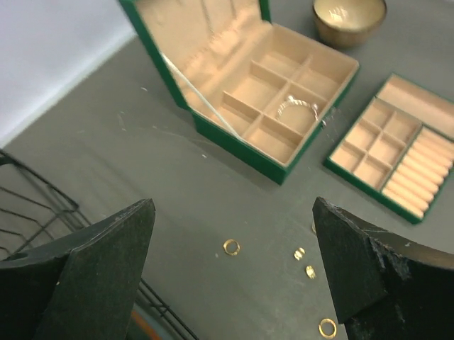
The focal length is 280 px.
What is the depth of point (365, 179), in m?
0.422
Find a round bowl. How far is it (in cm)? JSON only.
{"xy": [345, 23], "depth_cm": 54.6}
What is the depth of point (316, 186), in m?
0.428
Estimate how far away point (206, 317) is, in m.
0.364
